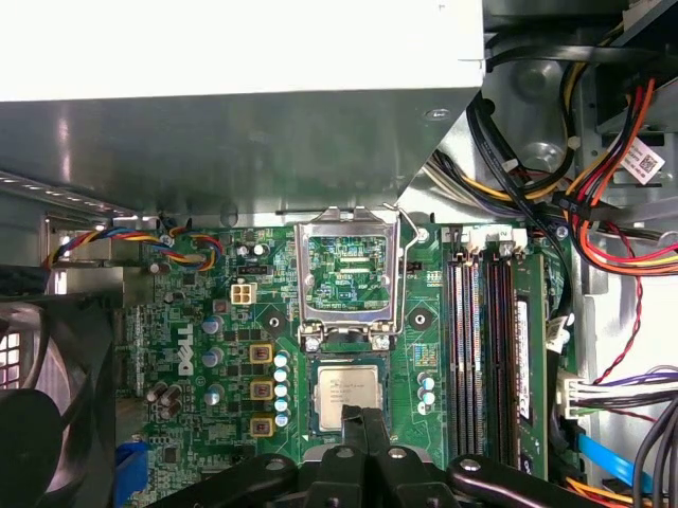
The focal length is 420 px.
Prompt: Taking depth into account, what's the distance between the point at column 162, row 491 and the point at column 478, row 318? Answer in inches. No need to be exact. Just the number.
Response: 7

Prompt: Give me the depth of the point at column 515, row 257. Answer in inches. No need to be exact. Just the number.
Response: 8

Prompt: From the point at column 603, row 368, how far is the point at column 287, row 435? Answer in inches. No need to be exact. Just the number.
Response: 7

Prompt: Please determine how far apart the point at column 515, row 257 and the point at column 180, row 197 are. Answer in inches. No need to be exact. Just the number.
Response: 6

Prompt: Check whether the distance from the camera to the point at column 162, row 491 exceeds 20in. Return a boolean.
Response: False

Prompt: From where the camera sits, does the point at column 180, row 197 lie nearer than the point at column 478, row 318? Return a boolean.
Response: True

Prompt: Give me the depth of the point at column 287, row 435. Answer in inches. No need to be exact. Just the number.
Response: 8

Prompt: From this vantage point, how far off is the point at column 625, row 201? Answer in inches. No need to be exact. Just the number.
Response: 9

